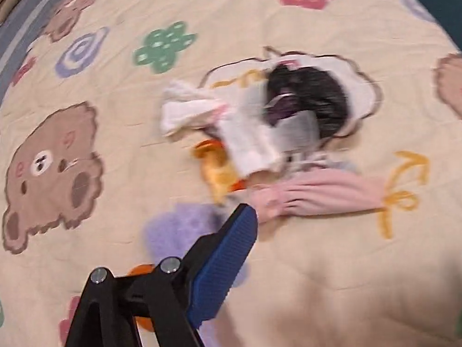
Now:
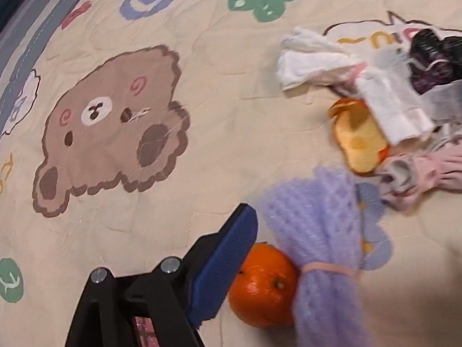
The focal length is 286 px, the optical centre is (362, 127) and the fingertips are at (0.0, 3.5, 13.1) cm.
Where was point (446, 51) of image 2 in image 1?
[293, 84]
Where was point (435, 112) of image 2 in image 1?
[286, 143]
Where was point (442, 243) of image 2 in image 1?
[293, 266]
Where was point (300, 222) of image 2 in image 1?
[164, 247]
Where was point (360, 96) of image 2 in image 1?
[222, 136]
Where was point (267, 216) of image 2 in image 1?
[147, 243]
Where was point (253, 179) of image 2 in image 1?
[147, 214]
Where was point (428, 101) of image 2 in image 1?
[278, 134]
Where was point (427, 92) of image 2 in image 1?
[278, 126]
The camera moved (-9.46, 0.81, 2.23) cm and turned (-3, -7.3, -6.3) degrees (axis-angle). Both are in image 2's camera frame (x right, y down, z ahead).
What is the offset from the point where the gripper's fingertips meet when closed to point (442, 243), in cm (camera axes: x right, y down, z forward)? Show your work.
Same point in image 1: (293, 266)
Lens distortion: too large to triangulate
Depth: about 18.4 cm
Right of the camera: about 5.6 cm
Down from the camera: about 8.2 cm
From the fingertips = (right, down, depth) - fingertips = (5.6, 8.2, 18.4) - (0.0, 3.5, 13.1) = (5.6, 4.7, 5.3) cm
Between the fingers? no
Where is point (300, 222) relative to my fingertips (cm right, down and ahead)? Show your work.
Same point in image 1: (164, 247)
Lens distortion: too large to triangulate
Depth: about 15.7 cm
Right of the camera: about -3.6 cm
Down from the camera: about 5.5 cm
From the fingertips = (right, down, depth) - fingertips = (-3.6, 5.5, 15.7) - (0.0, 3.5, 13.1) = (-3.6, 2.0, 2.6) cm
Between the fingers? no
